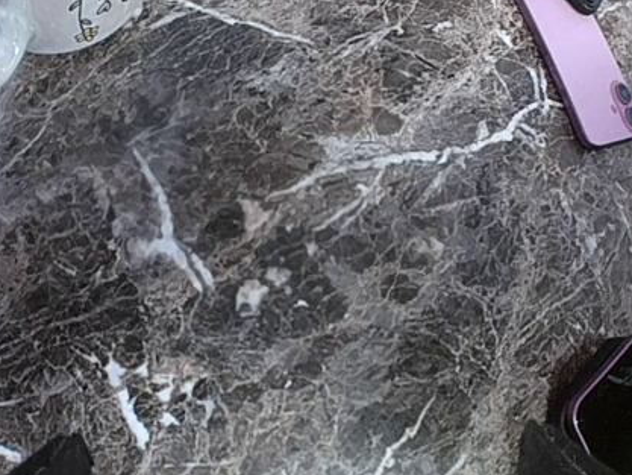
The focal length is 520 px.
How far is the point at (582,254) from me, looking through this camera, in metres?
Roughly 0.279 m from the viewpoint.

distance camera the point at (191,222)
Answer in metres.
Close to 0.221 m.

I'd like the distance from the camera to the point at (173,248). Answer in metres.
It's about 0.217 m away.

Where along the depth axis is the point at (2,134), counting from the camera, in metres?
It's roughly 0.203 m from the lens.

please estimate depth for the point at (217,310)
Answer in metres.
0.217 m, roughly.

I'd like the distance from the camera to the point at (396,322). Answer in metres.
I'd estimate 0.238 m.

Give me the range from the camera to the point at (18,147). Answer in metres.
0.205 m or so.

